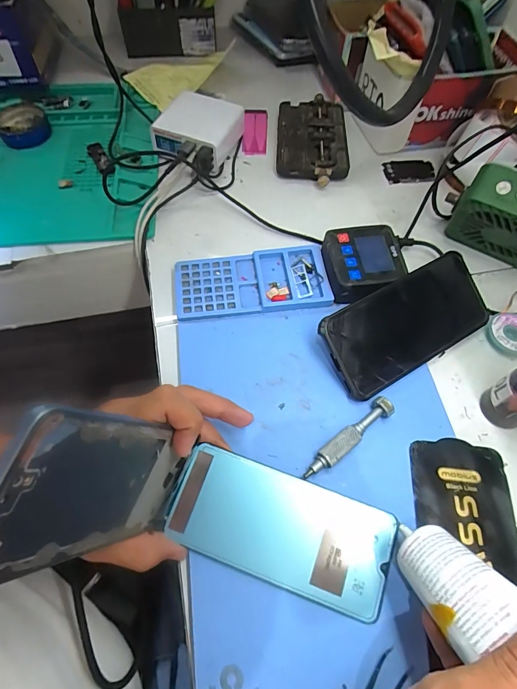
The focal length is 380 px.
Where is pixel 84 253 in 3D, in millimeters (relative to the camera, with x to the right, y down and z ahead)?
(-189, -99, 419)

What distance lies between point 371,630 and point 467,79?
0.558 meters

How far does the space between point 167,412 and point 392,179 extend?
0.417 m

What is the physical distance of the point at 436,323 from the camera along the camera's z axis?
13.89 inches

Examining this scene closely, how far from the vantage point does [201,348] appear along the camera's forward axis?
0.348 m

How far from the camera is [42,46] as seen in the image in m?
0.634

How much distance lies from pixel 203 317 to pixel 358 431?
17.1 cm

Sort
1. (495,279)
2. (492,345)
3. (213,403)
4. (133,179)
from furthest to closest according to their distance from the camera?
(133,179) → (495,279) → (492,345) → (213,403)

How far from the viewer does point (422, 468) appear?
0.997ft

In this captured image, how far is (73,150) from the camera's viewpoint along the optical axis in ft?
1.646

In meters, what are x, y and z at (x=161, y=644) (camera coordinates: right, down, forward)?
(-0.092, 0.285, 0.365)

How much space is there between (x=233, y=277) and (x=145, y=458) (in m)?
0.212

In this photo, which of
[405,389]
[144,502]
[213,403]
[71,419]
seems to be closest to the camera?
[71,419]

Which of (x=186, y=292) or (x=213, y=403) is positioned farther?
(x=186, y=292)

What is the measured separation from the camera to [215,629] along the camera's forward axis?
24.9 centimetres

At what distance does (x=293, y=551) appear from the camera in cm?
26.5

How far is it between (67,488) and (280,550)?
158 millimetres

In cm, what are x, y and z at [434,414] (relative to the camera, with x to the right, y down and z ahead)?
(15.0, 5.9, 32.7)

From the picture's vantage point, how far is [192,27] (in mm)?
599

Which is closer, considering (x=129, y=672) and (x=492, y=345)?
(x=129, y=672)

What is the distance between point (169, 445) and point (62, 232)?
11.75 inches

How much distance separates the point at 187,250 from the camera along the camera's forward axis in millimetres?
417
